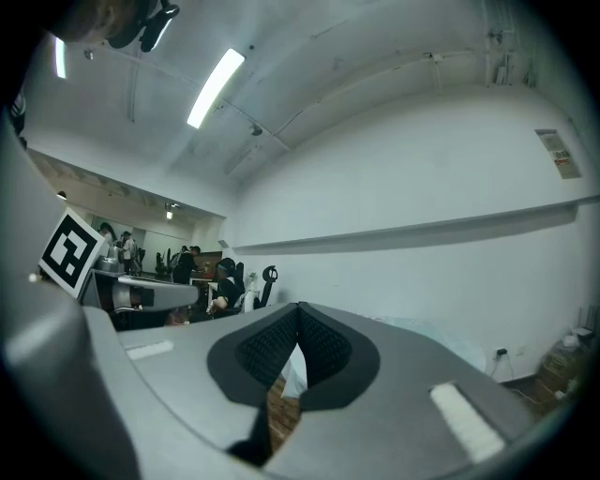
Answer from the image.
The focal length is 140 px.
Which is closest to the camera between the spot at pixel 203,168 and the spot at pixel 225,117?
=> the spot at pixel 225,117
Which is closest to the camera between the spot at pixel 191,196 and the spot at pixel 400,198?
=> the spot at pixel 400,198
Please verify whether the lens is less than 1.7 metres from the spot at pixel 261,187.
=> no
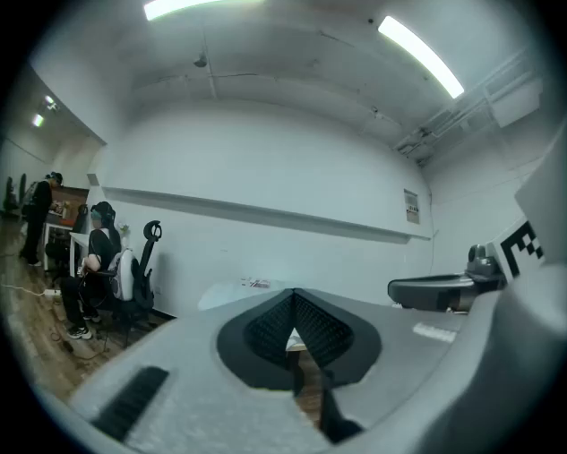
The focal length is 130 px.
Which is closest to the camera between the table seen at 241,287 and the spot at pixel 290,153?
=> the table seen at 241,287
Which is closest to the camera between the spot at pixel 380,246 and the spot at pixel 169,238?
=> the spot at pixel 169,238
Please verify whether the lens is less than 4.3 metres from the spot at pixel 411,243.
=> yes
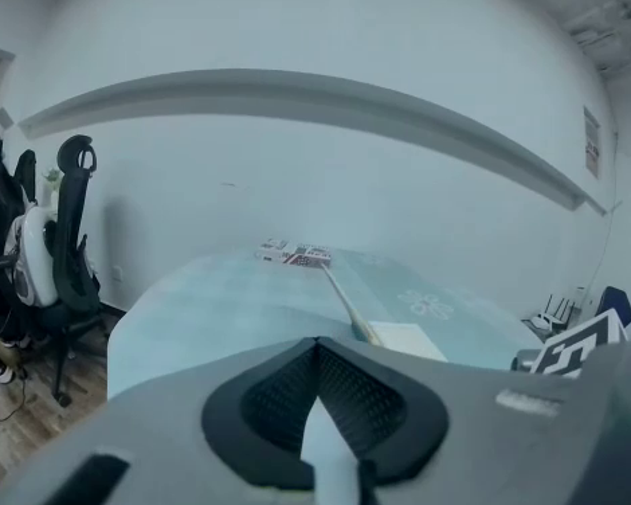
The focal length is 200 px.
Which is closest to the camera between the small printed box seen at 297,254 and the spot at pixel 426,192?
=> the small printed box seen at 297,254
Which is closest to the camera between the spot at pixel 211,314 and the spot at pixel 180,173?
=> the spot at pixel 211,314
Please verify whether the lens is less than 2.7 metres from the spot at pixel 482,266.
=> yes
